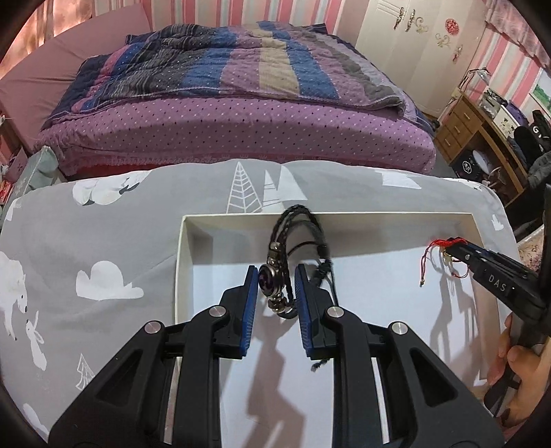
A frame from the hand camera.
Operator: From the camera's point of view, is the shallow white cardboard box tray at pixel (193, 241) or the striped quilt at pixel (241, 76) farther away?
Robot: The striped quilt
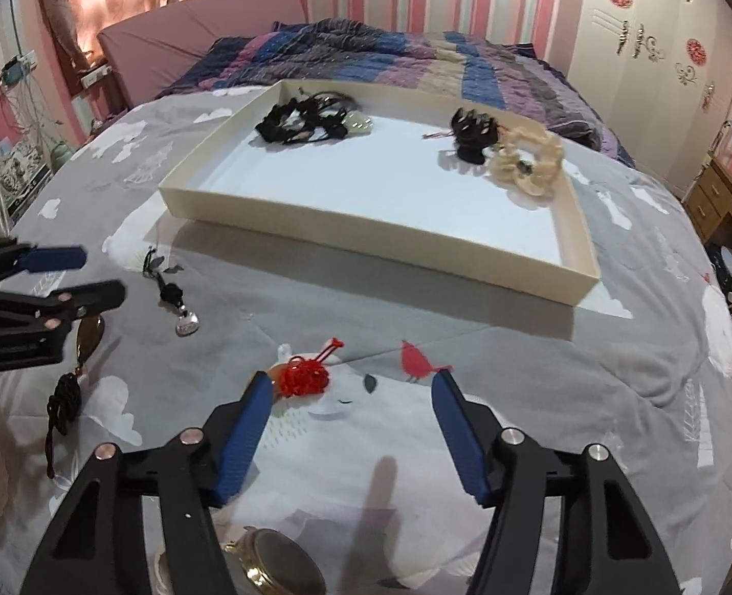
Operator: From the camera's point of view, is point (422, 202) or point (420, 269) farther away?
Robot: Point (422, 202)
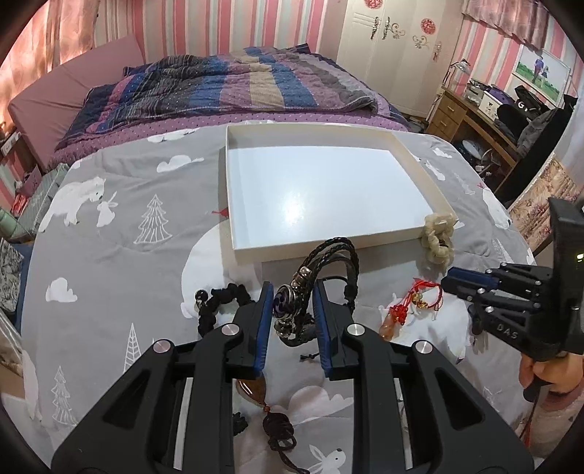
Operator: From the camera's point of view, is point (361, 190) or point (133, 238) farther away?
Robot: Point (361, 190)
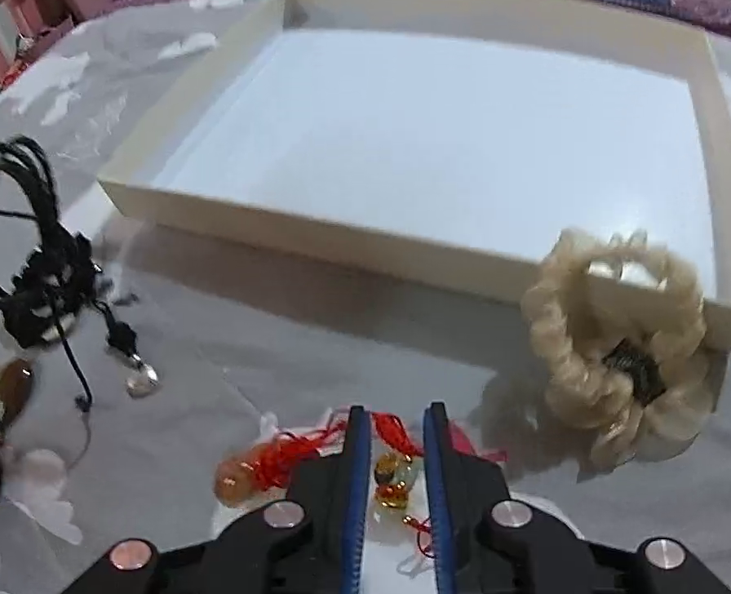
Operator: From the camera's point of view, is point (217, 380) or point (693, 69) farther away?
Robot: Point (693, 69)
